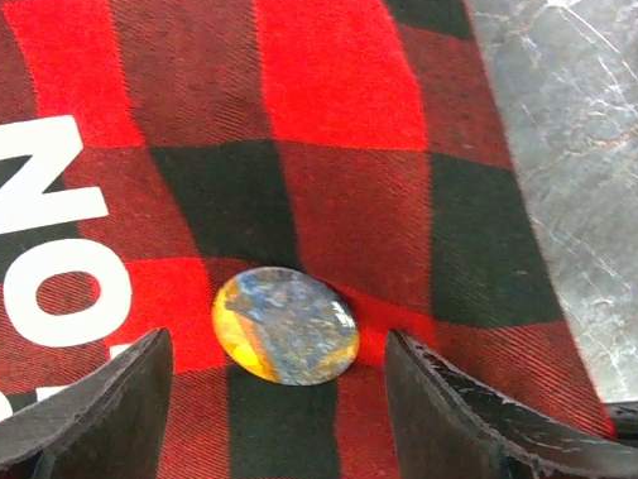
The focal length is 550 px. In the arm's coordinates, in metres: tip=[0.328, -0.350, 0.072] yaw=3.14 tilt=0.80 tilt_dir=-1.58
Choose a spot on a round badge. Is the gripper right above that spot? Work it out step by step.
Round badge: pixel (286, 330)
Where the gripper would land: (278, 338)
Offset right in the picture ≈ 0.002 m
Offset up in the picture ≈ 0.002 m
Picture right, in the arm's axes = (cos(yaw), sin(yaw)) = (cos(3.14), sin(3.14)) = (-1.000, 0.002)
Picture up, in the arm's axes = (-sin(yaw), cos(yaw)) = (-0.002, -1.000)
Move = offset right * picture right + offset up * picture up = 0.002 * (-1.000, 0.002) + 0.002 * (-0.002, -1.000) = (-0.002, -0.002) m
Target = tip + move = (0.328, -0.350) + (-0.002, -0.002) = (0.326, -0.352) m
Length of the move = sqrt((-0.002)^2 + (-0.002)^2) = 0.003 m
Lined up (within 0.02 m)? 0.003 < 0.02, so yes
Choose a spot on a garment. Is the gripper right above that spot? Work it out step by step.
Garment: pixel (47, 144)
Where the gripper would land: (278, 338)
Offset right in the picture ≈ -0.067 m
Offset up in the picture ≈ 0.056 m
Picture right, in the arm's axes = (cos(yaw), sin(yaw)) = (cos(3.14), sin(3.14)) = (-1.000, 0.002)
Picture up, in the arm's axes = (-sin(yaw), cos(yaw)) = (-0.002, -1.000)
Move = offset right * picture right + offset up * picture up = -0.067 * (-1.000, 0.002) + 0.056 * (-0.002, -1.000) = (0.067, -0.056) m
Target = tip + move = (0.328, -0.350) + (0.067, -0.056) = (0.395, -0.406) m
Length of the move = sqrt(0.067^2 + (-0.056)^2) = 0.087 m
Lined up (within 0.02 m)? 0.087 >= 0.02, so no
